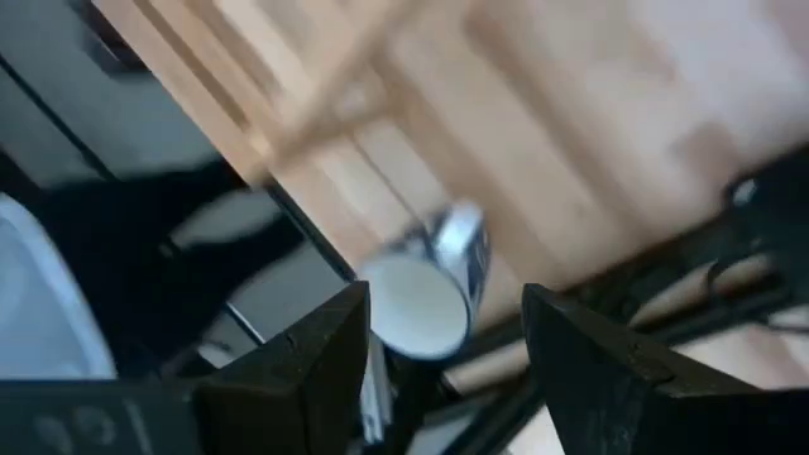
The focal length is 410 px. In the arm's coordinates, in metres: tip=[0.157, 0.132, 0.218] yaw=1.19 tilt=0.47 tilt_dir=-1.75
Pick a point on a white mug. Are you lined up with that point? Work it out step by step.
White mug: pixel (424, 297)
Going straight down, the gripper lands at: (565, 131)
Error right in the image ≈ -0.056 m
Error up in the image ≈ -0.088 m
Image right, in the arm's axes = (cos(yaw), sin(yaw)) = (cos(1.19), sin(1.19)) = (0.372, 0.928)
Image up, in the arm's axes = (-sin(yaw), cos(yaw)) = (-0.928, 0.372)
Move = error right × image right + error up × image up = -0.056 × (0.372, 0.928) + (-0.088) × (-0.928, 0.372) = (0.061, -0.085) m
New position = tip + move = (0.157, 0.132) + (0.061, -0.085) = (0.218, 0.047) m
Distance to move = √(0.061² + (-0.085)²) = 0.105 m
Lined up (within 0.02 m)? 0.105 ≥ 0.02, so no
